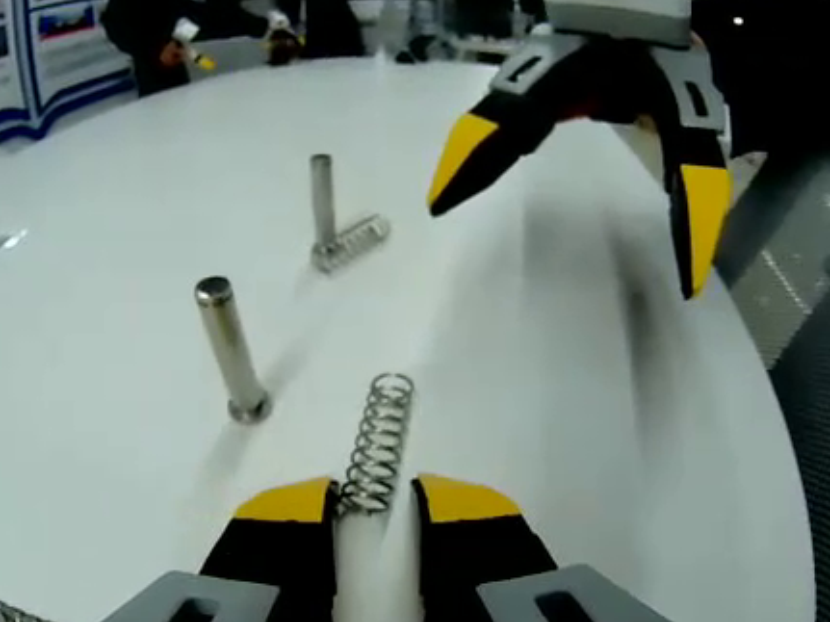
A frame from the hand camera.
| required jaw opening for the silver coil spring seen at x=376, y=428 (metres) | 0.017 |
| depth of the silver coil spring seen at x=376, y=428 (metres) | 0.140 |
